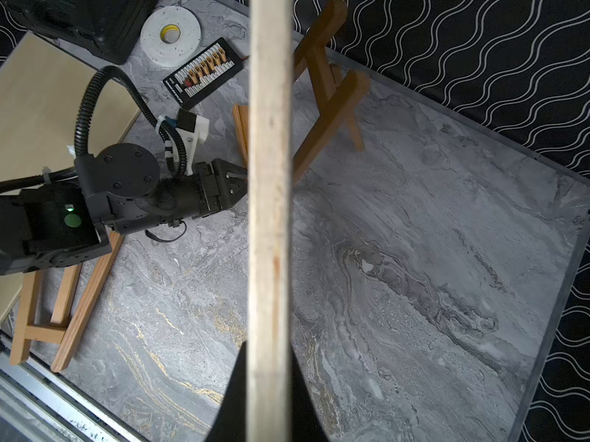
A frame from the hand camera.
Estimate depth: the surface at (493, 216).
Answer:
19.2 in.
What distance separates the surface at (190, 320) from the camera?
Answer:
15.9 in.
Give the depth of the surface at (486, 289) relative to the camera.
Answer:
18.3 in.
I want to know how far the surface at (552, 207) is from the camera.
Answer:
19.7 in.
Depth to the surface at (491, 195), please.
Answer:
19.4 in.
Tell me the distance from the viewpoint to the surface at (537, 379).
Answer:
17.4 in.
How much distance separates the camera from the surface at (529, 282)?
Answer:
18.7 in.
